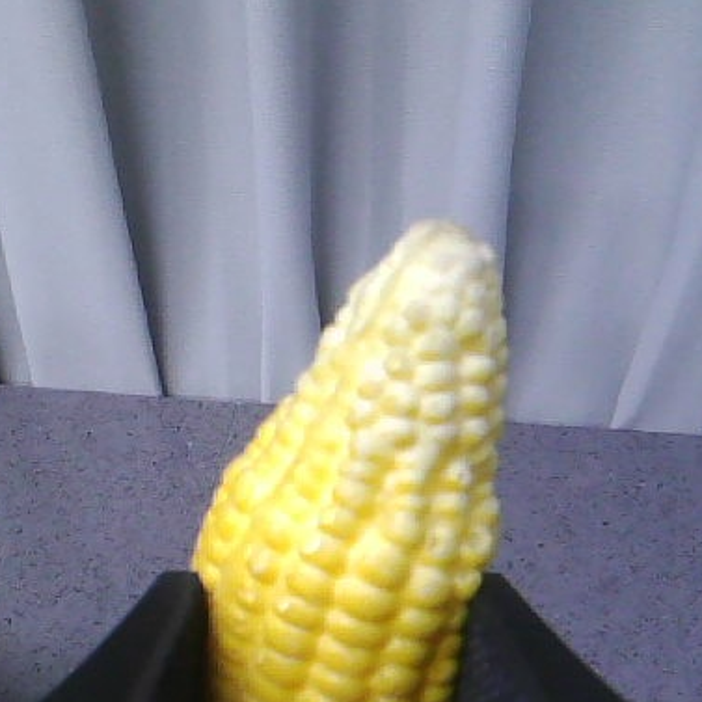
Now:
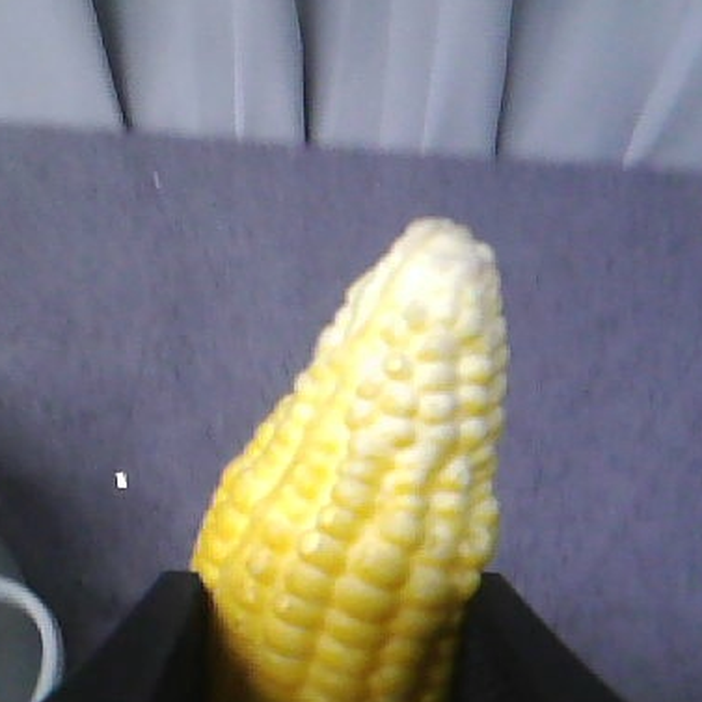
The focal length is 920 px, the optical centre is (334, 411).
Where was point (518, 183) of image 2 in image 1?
[519, 448]
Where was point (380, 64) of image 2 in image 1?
hidden
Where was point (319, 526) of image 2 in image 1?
moved
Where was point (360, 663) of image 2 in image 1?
moved
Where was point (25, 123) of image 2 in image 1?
[73, 392]
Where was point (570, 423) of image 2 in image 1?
hidden
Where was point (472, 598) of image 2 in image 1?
on the gripper
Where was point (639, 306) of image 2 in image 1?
[637, 569]
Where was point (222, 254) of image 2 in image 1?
hidden
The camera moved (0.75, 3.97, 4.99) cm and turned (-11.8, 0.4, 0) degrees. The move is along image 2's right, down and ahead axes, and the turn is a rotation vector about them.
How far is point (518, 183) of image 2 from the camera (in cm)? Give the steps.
Same point in image 1: (519, 448)
Lens distortion: small
Without the rotation = (519, 448) rotated by (11.8, -0.4, 0) degrees = (515, 257)
Parallax in y = 257 − 183 = 74 px
Pixels from centre = 257 − 411 = -154 px
Depth = (focal length × move down − pixels from centre × move ahead) ÷ parallax = (920 × 3.97 − (-154) × 4.99) ÷ 74 = (3652.4 − (-768.46)) ÷ 74 = 4420.86 ÷ 74 = 59.7 cm
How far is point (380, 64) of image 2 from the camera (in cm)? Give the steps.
Same point in image 1: hidden, so can't triangulate
Estimated depth ≈ 58.9 cm
